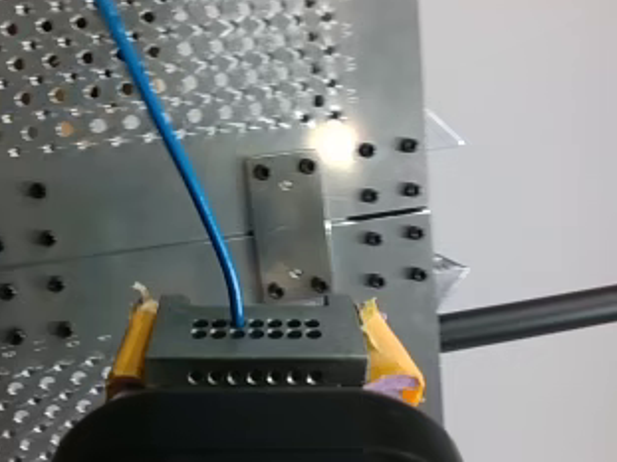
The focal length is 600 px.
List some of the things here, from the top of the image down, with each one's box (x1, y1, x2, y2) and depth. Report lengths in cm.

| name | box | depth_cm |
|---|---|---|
| clear plastic piece | [425, 109, 466, 151] | 42.1 |
| metal bracket plate | [246, 151, 331, 301] | 38.8 |
| clear plastic piece | [434, 254, 470, 307] | 44.3 |

